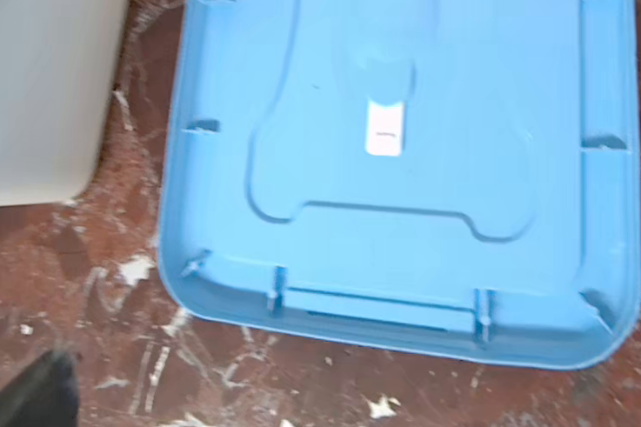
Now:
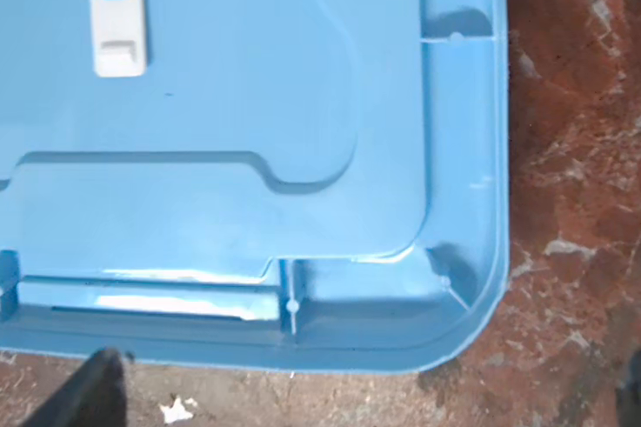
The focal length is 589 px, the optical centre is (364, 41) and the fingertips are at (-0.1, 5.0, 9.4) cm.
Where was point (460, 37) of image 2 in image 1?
[607, 149]
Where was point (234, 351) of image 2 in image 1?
[439, 351]
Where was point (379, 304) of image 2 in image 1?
[545, 331]
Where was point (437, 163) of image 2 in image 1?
[588, 232]
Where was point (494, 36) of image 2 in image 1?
[629, 151]
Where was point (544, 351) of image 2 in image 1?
out of view
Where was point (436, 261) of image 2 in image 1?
[586, 299]
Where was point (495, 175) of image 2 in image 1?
[629, 242]
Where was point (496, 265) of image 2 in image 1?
[629, 305]
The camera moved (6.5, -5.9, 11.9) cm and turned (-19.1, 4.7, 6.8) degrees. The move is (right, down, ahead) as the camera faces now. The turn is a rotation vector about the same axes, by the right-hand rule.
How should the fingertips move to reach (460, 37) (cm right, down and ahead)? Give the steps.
Match in image 1: (607, 149)
Lens distortion: small, but non-square pixels can throw off triangulation
Depth by eye ≈ 17.0 cm
Right of the camera = (x - centre x) · depth / focal length = (460 - 364) · 17.0 / 589 = 2.8 cm
Down from the camera = (y - centre y) · depth / focal length = (37 - 41) · 17.0 / 589 = -0.1 cm
From the fingertips = (right, down, depth) - fingertips = (2.8, -0.1, 17.0) - (-0.1, 5.0, 9.4) = (2.9, -5.1, 7.6) cm
Between the fingers? no
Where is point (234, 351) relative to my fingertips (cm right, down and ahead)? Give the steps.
Match in image 1: (439, 351)
Lens distortion: small
Corrected for the turn = (439, 351) rotated by (19.1, -4.7, -6.8) degrees = (406, 123)
Disparity in y = 123 - 351 = -228 px
Pixels from centre = 123 - 41 = 82 px
Depth = (focal length · move down - pixels from centre · move ahead) / disparity = (589 · (-5.9) - 82 · 11.9) / (-228) = (-3475.1 - 975.8) / (-228) = -4450.9 / (-228) = 19.5 cm
Right of the camera ≈ -4.3 cm
Down from the camera ≈ 9.7 cm
From the fingertips = (right, down, depth) - fingertips = (-4.3, 9.7, 19.5) - (-0.1, 5.0, 9.4) = (-4.2, 4.7, 10.1) cm
Between the fingers? no
